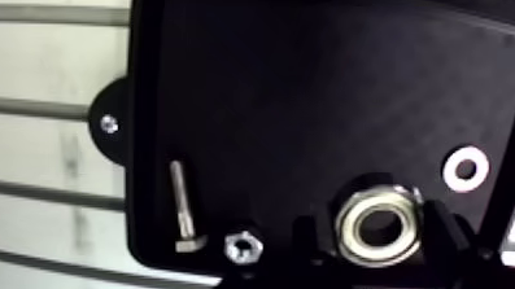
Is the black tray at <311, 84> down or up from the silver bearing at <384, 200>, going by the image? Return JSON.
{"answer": "up"}
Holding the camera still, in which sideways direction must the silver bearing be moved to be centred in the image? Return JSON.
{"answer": "left"}
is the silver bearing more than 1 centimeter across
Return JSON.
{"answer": true}
